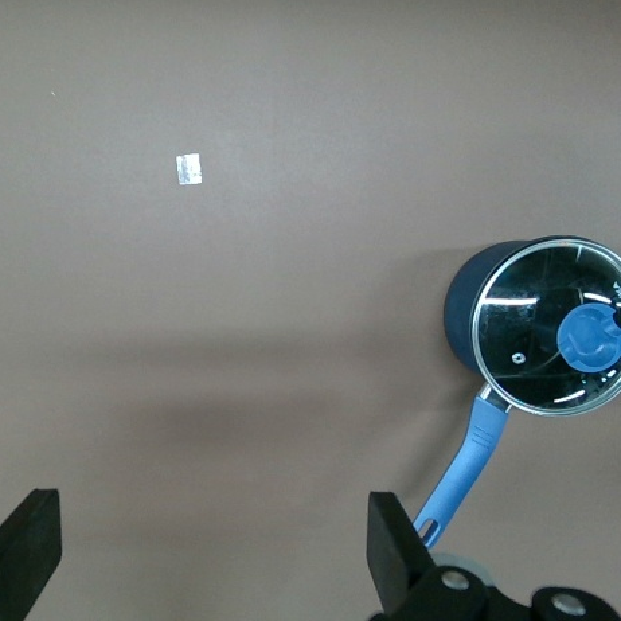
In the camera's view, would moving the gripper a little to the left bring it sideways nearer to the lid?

No

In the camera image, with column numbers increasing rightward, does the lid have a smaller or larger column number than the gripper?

Larger

